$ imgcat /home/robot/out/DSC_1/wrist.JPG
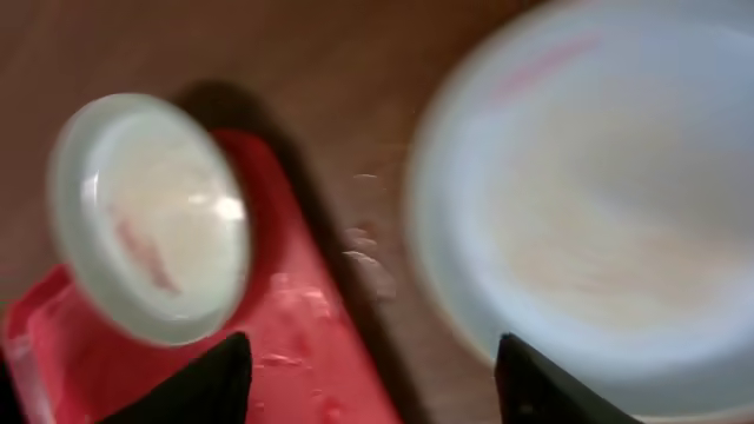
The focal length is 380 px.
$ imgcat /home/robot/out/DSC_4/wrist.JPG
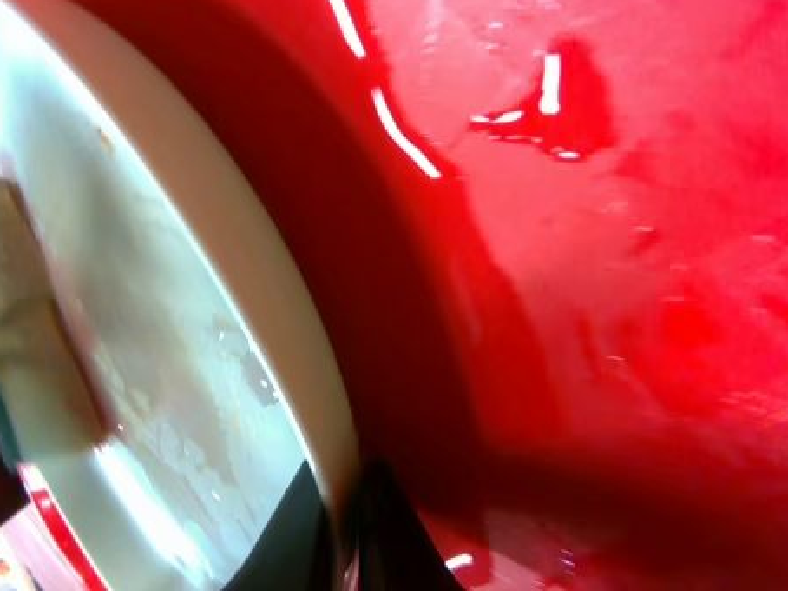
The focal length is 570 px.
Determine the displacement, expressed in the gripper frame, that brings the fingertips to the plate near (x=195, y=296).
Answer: Left: 3 centimeters, up: 2 centimeters, forward: 3 centimeters.
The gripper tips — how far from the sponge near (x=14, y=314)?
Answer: Roughly 13 centimeters.
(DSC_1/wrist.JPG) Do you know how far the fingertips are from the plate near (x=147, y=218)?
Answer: Roughly 27 centimeters.
